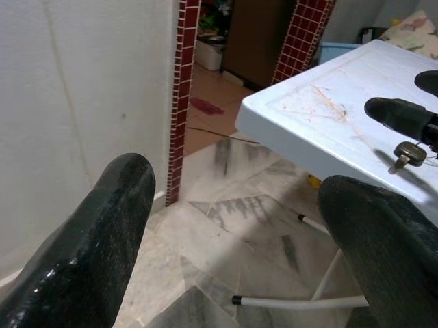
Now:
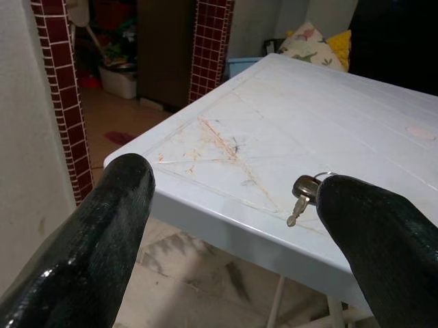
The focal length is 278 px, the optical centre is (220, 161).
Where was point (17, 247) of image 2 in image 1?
hidden
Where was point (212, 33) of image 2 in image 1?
[312, 14]
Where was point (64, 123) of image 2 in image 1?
[179, 77]
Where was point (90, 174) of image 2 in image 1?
[185, 127]
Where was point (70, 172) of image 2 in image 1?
[172, 121]
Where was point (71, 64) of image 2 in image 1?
[195, 27]
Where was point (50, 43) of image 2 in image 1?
[186, 7]
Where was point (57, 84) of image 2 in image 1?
[182, 43]
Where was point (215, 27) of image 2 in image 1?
[317, 8]
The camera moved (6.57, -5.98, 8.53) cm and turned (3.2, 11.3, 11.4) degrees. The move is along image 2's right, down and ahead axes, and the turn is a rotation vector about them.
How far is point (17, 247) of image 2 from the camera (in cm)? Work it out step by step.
Match in image 1: hidden, so can't triangulate
Depth by eye ≈ 68.6 cm
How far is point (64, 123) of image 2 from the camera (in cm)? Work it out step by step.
Match in image 1: (179, 77)
Lens distortion: small
With the camera's turn undone = (179, 77) rotated by (-3.2, -11.3, -11.4) degrees = (107, 105)
Disparity in x = 107 - 64 = 43 px
Pixels from centre = 107 - 220 = -113 px
Depth = (focal length · move right - pixels from centre · move ahead) / disparity = (278 · 6.57 - (-113) · 8.53) / 43 = (1826.46 - (-963.89)) / 43 = 2790.35 / 43 = 64.9 cm
